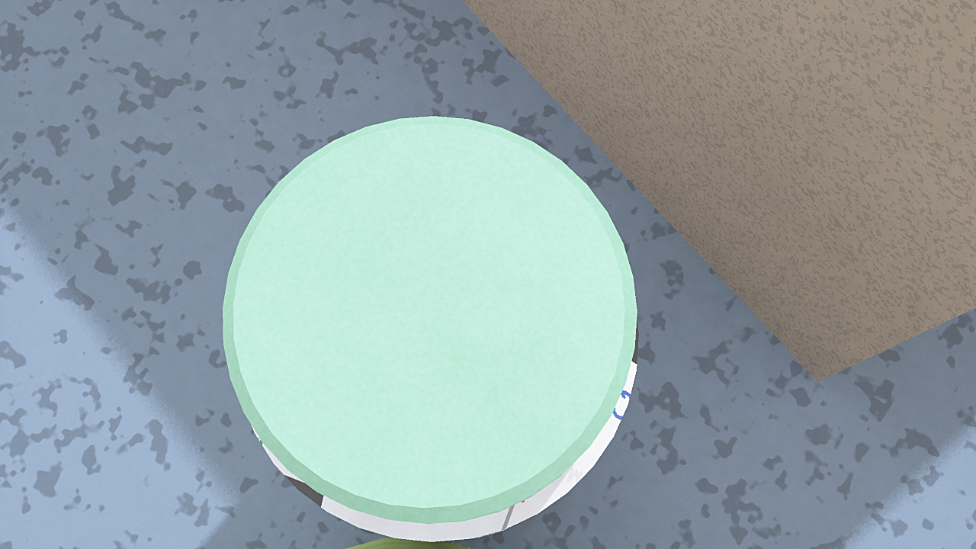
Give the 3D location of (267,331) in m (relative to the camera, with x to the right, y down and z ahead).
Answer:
(-0.032, 0.008, 0.153)

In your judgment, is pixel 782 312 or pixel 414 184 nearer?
pixel 414 184

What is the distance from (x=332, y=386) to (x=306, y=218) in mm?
25

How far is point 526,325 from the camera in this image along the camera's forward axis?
153mm

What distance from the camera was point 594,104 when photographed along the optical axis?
0.972 ft

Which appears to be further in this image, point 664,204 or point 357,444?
point 664,204

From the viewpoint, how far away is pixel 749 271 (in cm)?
28.6

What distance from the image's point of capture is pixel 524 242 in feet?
0.510

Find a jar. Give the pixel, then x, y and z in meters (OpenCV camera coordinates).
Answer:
[431,328], at (-0.008, 0.008, 0.152)

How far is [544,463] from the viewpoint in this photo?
148mm

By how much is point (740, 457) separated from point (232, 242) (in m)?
0.157

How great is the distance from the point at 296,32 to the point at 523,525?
0.162 meters

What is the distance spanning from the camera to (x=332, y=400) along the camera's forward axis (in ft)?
0.492

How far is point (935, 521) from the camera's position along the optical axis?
0.291 metres

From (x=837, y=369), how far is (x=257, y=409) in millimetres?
182

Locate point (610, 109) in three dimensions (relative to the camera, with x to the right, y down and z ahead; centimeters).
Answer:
(3.3, -4.5, 28.9)

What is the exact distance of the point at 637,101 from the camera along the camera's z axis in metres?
0.269

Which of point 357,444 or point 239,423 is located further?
point 239,423
